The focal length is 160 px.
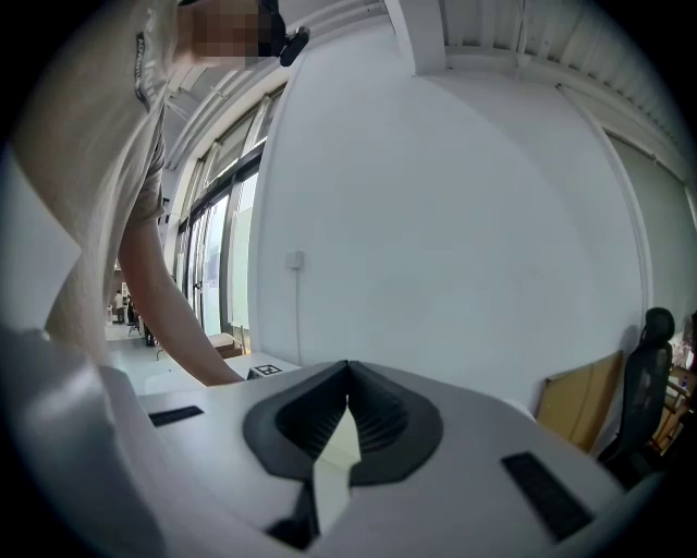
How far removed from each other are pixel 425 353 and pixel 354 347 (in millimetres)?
273

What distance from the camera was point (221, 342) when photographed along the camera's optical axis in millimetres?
776

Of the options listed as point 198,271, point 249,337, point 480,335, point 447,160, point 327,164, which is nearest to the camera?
point 480,335

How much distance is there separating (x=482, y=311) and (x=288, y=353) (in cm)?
87.2

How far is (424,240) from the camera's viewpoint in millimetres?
558

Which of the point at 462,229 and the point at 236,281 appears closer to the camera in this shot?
the point at 462,229

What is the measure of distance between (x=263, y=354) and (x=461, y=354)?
0.933m

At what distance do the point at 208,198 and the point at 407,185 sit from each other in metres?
2.763

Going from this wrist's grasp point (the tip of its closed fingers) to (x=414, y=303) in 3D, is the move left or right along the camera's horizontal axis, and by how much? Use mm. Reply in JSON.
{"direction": "right", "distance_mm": 238}

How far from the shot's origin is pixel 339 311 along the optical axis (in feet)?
2.200

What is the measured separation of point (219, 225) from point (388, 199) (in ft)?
6.917

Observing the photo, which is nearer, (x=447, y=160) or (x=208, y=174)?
(x=447, y=160)

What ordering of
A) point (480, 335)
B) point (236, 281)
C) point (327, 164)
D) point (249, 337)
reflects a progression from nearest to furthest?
point (480, 335), point (327, 164), point (249, 337), point (236, 281)

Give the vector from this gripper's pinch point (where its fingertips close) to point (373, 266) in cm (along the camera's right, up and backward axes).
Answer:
(9.8, 9.4, -52.1)

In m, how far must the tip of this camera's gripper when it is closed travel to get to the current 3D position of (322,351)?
0.657

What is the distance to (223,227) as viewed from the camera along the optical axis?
150.6 cm

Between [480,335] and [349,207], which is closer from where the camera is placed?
[480,335]

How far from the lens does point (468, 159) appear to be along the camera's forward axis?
492 mm

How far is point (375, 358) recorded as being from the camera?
0.599 m

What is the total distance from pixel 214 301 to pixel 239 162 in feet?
5.561

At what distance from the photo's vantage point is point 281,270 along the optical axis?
0.808 metres

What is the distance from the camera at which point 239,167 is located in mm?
1507

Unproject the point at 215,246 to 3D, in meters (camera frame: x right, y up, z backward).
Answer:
(-1.662, 0.374, -1.687)

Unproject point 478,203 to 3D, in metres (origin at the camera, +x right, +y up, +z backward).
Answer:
(0.474, 0.271, -0.482)

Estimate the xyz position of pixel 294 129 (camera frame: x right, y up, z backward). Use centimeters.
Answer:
(-37.8, 101.9, -87.4)

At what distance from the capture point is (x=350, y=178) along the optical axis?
0.685 m

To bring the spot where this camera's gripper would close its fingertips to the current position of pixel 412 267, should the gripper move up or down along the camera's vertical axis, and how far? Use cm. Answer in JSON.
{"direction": "up", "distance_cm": 8.7}
